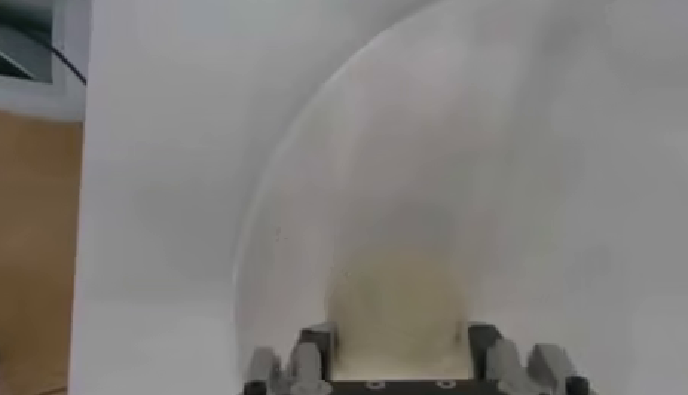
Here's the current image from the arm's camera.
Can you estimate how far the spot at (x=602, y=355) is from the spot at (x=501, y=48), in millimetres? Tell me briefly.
Around 160 millimeters.
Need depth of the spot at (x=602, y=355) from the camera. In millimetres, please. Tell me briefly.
236 millimeters or so.
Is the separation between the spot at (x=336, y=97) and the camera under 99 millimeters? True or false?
false
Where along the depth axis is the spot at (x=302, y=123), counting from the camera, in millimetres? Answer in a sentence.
I'd estimate 218 millimeters.
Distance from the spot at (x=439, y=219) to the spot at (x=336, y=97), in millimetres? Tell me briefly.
Just about 74 millimeters.
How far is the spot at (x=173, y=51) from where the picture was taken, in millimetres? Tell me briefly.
Close to 234 millimeters.
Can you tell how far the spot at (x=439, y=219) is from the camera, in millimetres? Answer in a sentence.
Its depth is about 231 millimeters.
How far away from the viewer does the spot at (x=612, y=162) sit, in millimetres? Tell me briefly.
229 millimeters, roughly.
